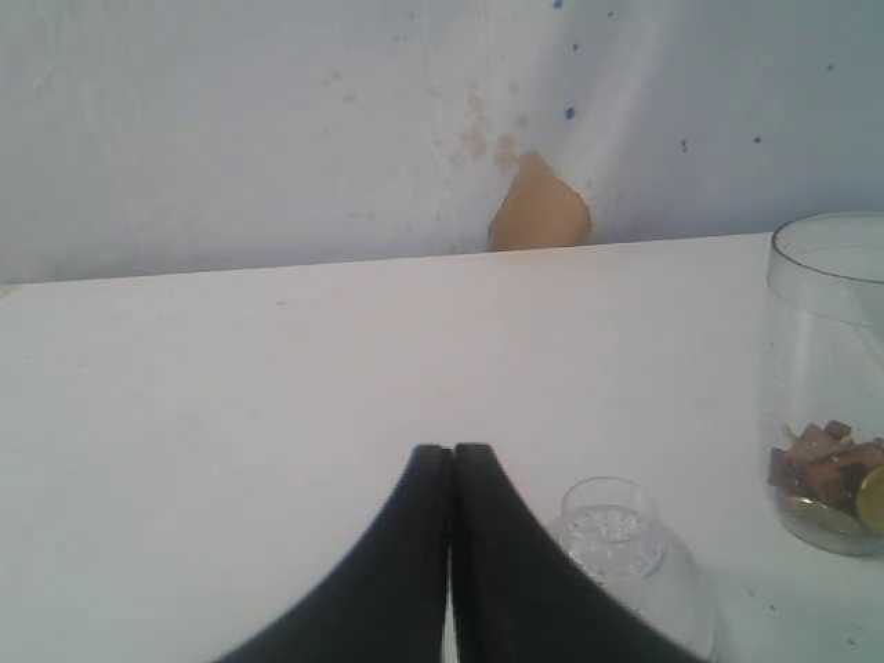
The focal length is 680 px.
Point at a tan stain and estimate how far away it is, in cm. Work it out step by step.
Location: (542, 214)
Edges: (535, 152), (541, 247)
Size in pixels = √((541 - 535)² + (247 - 152)²) = 95 px
Actual size ≈ 10.3 cm
Distance from the camera = focal length × actual size / size in pixels = 680 × 10.3 / 95 = 73.7 cm
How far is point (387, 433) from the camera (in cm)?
45.3
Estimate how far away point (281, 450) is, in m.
0.447
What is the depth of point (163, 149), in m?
0.680
